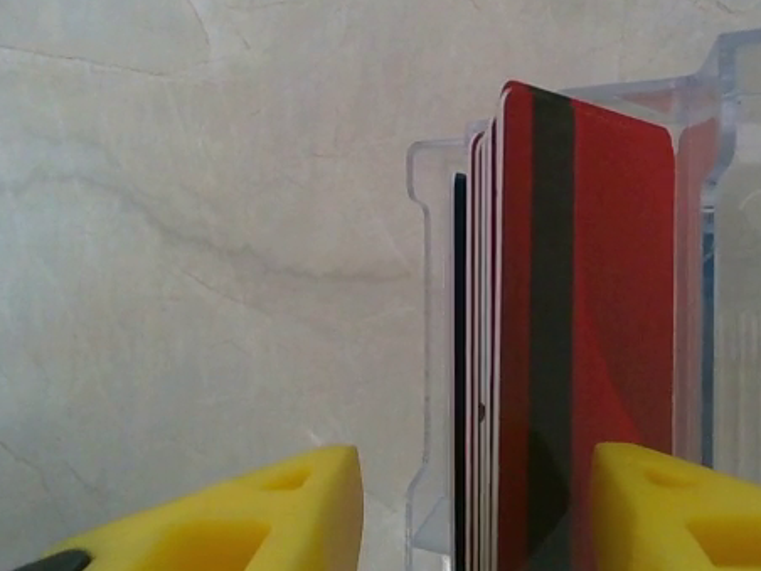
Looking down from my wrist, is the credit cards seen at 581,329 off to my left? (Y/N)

N

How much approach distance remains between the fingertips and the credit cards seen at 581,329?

Close to 1.2 cm.

